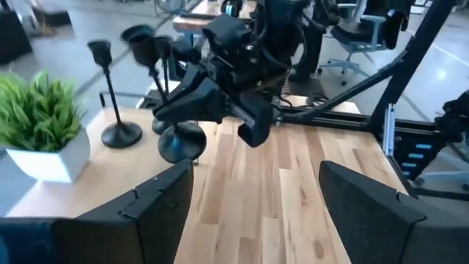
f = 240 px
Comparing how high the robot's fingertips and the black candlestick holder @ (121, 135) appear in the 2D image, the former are lower.
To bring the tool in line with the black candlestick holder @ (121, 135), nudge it left.
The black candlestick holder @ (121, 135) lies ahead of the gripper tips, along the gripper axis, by 12 inches.
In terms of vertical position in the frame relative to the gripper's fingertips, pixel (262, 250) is further down.
